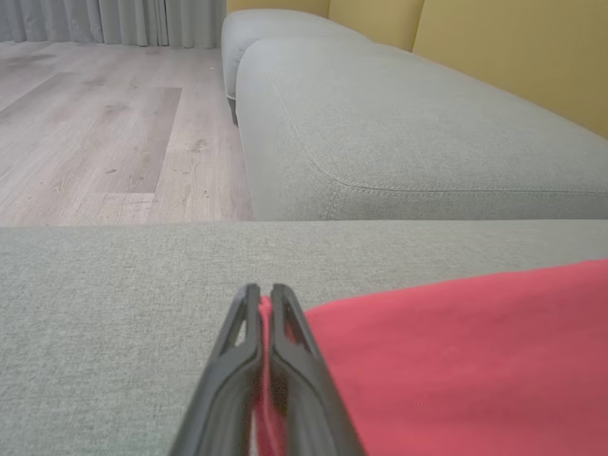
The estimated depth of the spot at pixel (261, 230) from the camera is 0.276 m.
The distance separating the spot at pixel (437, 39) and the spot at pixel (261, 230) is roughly 1.267 m.
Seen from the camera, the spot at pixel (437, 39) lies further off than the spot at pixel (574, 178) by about 0.788 m.
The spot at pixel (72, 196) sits 0.987 m from the camera.
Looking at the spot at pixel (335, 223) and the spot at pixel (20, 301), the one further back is the spot at pixel (335, 223).
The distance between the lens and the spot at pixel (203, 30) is 3.154 m.
